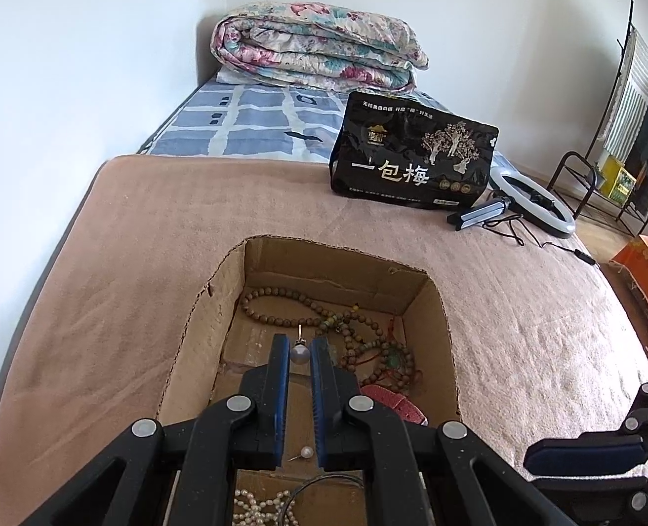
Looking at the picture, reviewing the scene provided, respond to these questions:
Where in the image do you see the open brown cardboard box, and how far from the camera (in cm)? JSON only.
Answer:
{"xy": [436, 322], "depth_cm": 22.6}

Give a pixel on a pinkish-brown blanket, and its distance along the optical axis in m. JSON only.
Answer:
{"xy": [148, 261], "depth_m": 0.275}

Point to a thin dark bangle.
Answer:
(323, 520)

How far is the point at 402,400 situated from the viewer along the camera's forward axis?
170 millimetres

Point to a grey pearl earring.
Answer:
[299, 353]

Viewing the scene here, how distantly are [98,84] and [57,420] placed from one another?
42.7 cm

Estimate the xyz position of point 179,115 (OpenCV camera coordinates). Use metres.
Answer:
(-0.343, -0.361, 0.615)

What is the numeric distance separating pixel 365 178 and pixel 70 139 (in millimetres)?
402

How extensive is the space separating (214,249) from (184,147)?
30.2 centimetres

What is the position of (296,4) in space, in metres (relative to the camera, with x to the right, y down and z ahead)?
(-0.065, -0.823, 0.707)

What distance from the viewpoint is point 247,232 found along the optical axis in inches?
13.13

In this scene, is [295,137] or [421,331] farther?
[295,137]

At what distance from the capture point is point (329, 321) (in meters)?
0.245

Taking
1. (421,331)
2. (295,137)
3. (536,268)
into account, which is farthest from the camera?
(295,137)

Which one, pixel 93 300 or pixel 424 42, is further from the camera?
pixel 424 42

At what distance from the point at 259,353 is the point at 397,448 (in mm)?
182

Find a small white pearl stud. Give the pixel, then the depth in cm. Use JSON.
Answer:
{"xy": [305, 453], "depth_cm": 18.1}

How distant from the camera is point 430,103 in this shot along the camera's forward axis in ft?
3.815

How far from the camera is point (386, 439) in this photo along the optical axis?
0.213 feet

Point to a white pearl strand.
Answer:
[260, 518]

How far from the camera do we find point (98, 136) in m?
0.328

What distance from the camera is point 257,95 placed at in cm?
77.1

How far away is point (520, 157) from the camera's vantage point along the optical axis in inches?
67.52
